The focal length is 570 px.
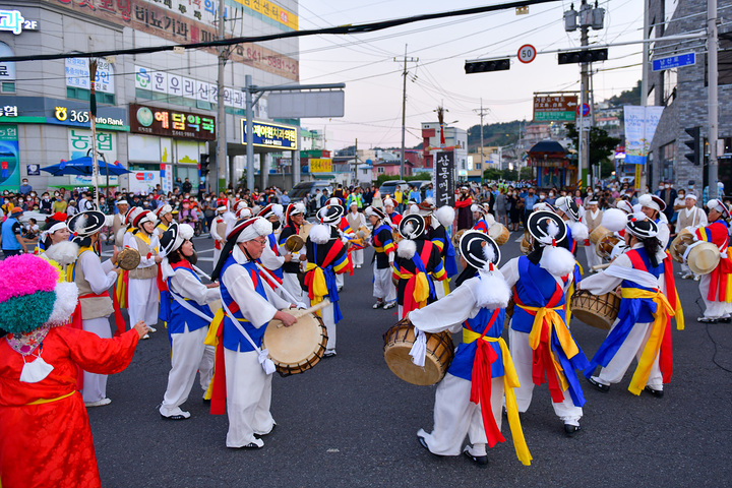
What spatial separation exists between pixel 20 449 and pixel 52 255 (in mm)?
2717

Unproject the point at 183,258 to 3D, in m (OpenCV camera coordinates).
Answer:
(-1.68, 0.14, 5.27)

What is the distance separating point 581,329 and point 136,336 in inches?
251

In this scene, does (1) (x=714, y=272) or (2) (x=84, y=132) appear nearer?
(1) (x=714, y=272)

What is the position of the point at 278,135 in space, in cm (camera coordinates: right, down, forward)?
(-631, -776, 4097)

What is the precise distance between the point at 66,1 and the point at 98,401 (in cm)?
2564

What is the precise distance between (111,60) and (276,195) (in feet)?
33.5

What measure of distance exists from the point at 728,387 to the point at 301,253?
5.47m

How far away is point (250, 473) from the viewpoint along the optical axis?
163 inches

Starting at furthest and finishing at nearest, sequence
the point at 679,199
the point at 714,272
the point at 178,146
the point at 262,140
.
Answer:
the point at 262,140, the point at 178,146, the point at 679,199, the point at 714,272

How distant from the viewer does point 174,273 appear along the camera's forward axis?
5070mm

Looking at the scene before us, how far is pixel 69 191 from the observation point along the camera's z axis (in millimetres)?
23656

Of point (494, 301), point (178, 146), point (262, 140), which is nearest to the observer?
point (494, 301)

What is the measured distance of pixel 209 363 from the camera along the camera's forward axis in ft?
18.3

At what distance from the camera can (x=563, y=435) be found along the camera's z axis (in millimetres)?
4711

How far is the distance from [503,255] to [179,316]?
11.7 meters

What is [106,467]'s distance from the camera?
4.28 m

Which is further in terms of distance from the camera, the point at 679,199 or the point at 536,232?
the point at 679,199

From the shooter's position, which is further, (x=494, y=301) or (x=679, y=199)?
(x=679, y=199)

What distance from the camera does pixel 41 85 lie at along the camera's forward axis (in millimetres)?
24375

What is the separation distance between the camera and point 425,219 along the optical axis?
7309mm

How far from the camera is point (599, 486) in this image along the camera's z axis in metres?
3.90

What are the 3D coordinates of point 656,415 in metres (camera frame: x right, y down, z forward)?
(2.58, 1.52, 5.08)
